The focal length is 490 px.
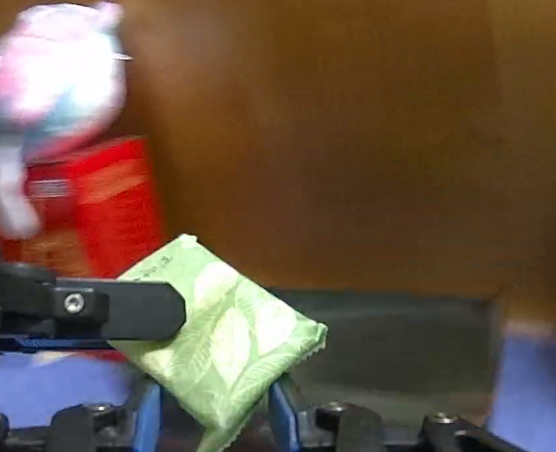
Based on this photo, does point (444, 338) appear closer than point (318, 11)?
Yes

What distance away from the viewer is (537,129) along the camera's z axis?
308 mm

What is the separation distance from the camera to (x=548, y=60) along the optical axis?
287 millimetres

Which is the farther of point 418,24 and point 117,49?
point 117,49

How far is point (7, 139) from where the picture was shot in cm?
33.8

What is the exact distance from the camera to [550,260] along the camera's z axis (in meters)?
0.333

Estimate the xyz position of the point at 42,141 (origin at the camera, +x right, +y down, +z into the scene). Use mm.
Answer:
(-181, -69, 352)

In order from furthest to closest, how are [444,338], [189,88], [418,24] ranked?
[189,88] → [418,24] → [444,338]

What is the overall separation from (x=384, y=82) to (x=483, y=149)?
84 mm

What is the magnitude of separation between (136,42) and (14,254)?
217 mm

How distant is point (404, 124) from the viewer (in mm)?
344

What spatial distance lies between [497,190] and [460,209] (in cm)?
3.2

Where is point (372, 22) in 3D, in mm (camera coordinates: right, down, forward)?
(69, -142, 323)

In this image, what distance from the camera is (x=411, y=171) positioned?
1.165 feet

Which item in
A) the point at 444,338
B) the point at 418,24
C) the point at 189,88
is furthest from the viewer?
the point at 189,88

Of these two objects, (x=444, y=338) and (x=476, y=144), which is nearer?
(x=444, y=338)

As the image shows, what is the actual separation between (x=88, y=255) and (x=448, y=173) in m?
0.284

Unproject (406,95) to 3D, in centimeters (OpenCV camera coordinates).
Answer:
(9.2, -9.3, 33.5)

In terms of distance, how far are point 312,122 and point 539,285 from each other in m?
0.215

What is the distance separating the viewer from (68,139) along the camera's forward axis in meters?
0.367

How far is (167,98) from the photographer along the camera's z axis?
0.409m

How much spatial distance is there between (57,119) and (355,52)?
229 millimetres

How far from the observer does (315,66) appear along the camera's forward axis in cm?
35.2
